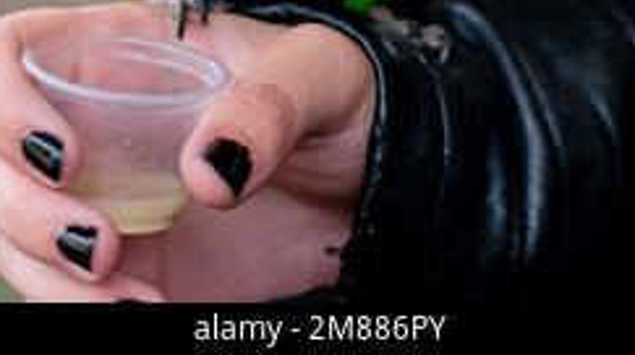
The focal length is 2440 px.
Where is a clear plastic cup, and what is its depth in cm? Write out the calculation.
Pixel: (126, 118)
Edge pixels: (100, 35), (163, 228)
Apparent size = √((163 - 100)² + (228 - 35)²) = 203 px
Physical size ≈ 4.5 cm
Depth = focal length · physical size / apparent size = 2440 · 4.5 / 203 = 54.1 cm
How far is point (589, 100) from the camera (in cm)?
63.0
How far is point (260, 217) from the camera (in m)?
0.625
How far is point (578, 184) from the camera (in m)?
0.624
